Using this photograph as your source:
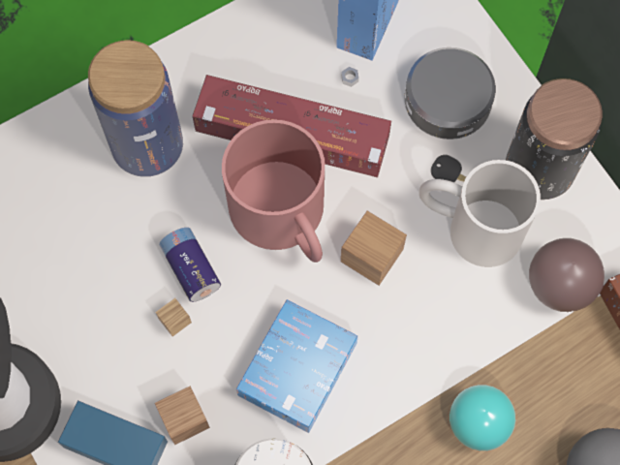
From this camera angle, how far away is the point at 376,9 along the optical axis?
1.133 metres

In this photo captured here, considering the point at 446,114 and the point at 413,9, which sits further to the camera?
the point at 413,9

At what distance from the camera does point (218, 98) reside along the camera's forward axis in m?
1.174

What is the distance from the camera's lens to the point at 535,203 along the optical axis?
1.084m

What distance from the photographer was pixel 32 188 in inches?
46.56

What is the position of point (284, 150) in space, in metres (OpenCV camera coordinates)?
(-0.024, -0.076, 1.160)

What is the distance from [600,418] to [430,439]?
0.153 metres

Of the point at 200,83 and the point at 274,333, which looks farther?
the point at 200,83

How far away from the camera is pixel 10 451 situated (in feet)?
3.498

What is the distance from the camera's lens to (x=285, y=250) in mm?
1162

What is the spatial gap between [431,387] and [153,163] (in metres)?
0.327

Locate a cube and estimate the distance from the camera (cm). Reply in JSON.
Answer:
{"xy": [373, 248], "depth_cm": 111.7}

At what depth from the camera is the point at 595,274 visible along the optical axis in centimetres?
109.2

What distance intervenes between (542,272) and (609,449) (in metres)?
0.164

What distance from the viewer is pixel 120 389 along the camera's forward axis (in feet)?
3.665

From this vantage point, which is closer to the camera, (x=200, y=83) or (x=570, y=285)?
(x=570, y=285)

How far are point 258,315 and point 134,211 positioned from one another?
15.6cm

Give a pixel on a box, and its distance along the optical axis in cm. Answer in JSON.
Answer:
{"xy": [326, 122], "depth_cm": 116.6}

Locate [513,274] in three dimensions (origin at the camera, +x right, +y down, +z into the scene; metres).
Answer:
(0.189, 0.039, 1.154)
